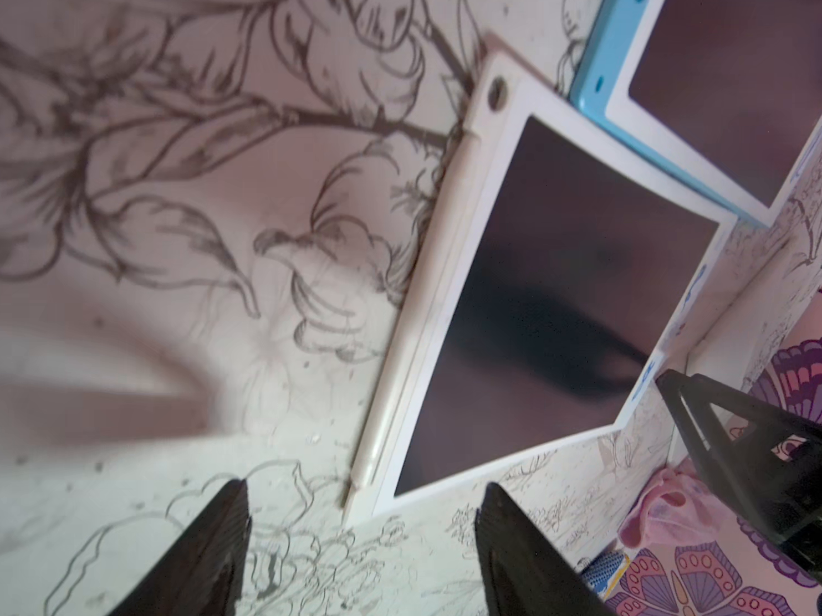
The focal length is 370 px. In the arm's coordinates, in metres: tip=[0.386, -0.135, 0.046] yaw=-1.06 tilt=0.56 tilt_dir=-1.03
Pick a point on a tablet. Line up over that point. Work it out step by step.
Tablet: pixel (722, 57)
Spot straight below the gripper: (311, 415)
Error right in the image ~ 0.185 m
Error up in the image ~ 0.101 m
Image right, in the arm's axes = (cos(yaw), sin(yaw)) = (cos(-1.06), sin(-1.06)) = (0.489, -0.872)
Image up, in the arm's axes = (-sin(yaw), cos(yaw)) = (0.872, 0.489)
Move = error right * image right + error up * image up = 0.185 * (0.489, -0.872) + 0.101 * (0.872, 0.489) = (0.179, -0.112) m
Goal = tip + move = (0.386, -0.135) + (0.179, -0.112) = (0.565, -0.247) m
Distance to move = sqrt(0.179**2 + (-0.112)**2) = 0.211 m
Lined up before the move (within 0.02 m)? 0.211 >= 0.02, so no
